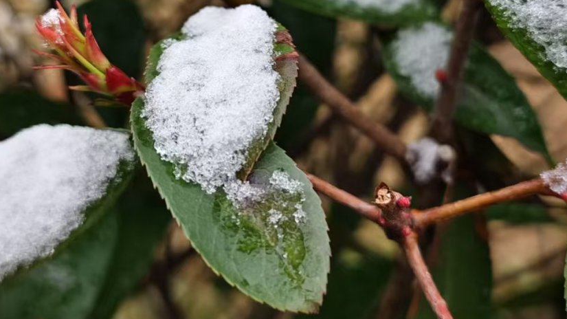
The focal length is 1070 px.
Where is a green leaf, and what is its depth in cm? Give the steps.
Position in the image: (256, 228)
Edges: (146, 69), (319, 303)
Apparent size = √((319 - 146)² + (303 - 69)²) = 291 px
True size ≈ 5.8 cm
Distance = focal length × true size / apparent size = 1070 × 5.8 / 291 = 21.3 cm
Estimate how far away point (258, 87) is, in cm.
22.3
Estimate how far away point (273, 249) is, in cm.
21.3
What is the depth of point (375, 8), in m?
0.28
